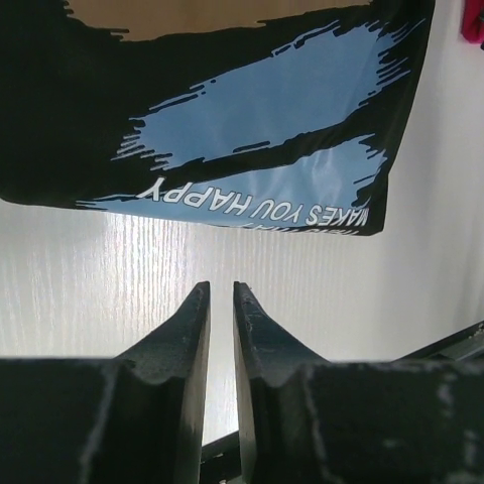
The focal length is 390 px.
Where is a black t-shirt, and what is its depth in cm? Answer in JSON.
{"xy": [265, 125], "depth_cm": 18.1}
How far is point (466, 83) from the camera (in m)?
0.32
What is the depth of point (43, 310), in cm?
18.0
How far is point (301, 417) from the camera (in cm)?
3.8
